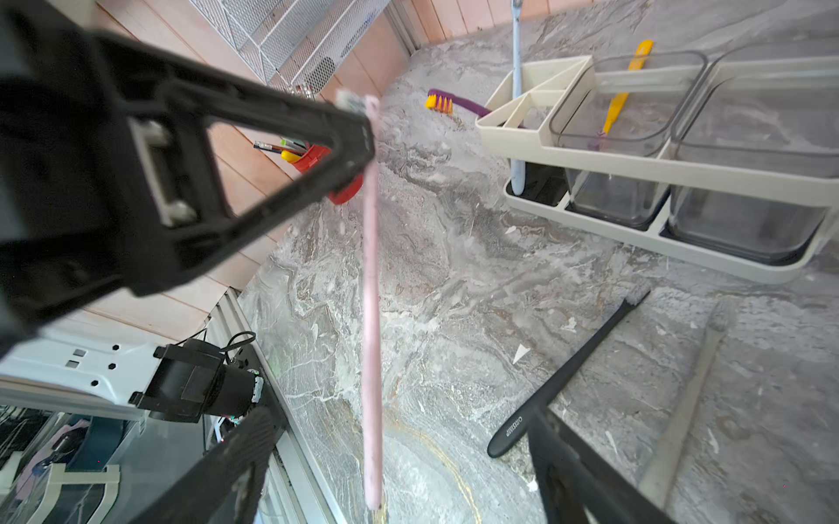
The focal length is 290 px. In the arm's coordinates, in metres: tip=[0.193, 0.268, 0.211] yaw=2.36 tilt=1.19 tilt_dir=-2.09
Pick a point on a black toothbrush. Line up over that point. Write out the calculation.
Black toothbrush: at (511, 432)
Going straight down, the gripper lands at: (544, 467)
Offset right in the image ≈ -0.018 m
Offset up in the image ≈ 0.023 m
Image right, in the arm's axes = (cos(yaw), sin(yaw)) = (cos(2.36), sin(2.36)) = (-0.710, 0.704)
Image up, in the arm's axes = (-sin(yaw), cos(yaw)) = (-0.704, -0.710)
Move = offset right · image right + offset up · image up = -0.018 · (-0.710, 0.704) + 0.023 · (-0.704, -0.710) = (-0.003, -0.029) m
New position = tip + move = (0.193, 0.268) + (-0.003, -0.029) = (0.190, 0.239) m
Distance to move = √((-0.003)² + (-0.029)²) = 0.029 m
Already lined up (within 0.02 m)? 0.029 ≥ 0.02, so no
